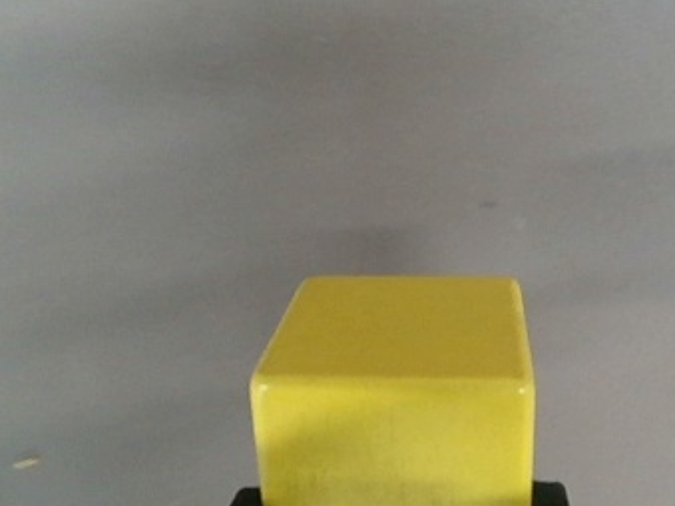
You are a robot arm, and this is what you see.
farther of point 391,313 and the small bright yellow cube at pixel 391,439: point 391,313
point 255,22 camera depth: 24 cm
